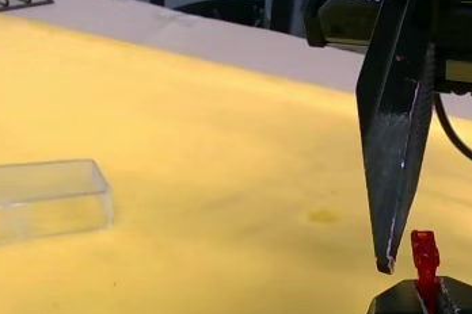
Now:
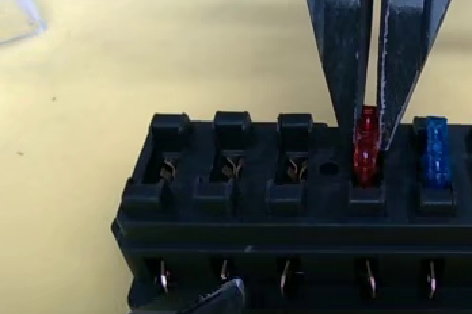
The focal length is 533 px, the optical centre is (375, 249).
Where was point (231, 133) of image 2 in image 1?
out of view
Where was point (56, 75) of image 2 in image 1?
[118, 264]
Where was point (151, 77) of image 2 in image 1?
[189, 281]
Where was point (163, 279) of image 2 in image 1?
out of view
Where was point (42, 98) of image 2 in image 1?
[106, 281]
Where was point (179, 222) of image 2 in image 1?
out of view
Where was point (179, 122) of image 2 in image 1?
out of view
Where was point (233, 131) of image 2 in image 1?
out of view
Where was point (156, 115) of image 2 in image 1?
out of view
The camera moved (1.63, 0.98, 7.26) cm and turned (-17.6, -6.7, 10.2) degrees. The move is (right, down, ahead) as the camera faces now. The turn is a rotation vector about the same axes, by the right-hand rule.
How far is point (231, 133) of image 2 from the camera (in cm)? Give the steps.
Same point in image 1: out of view, so can't triangulate
Estimated depth ≈ 12.6 cm
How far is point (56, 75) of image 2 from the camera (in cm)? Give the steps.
Same point in image 1: (118, 264)
Lens distortion: too large to triangulate
Estimated depth ≈ 18.8 cm
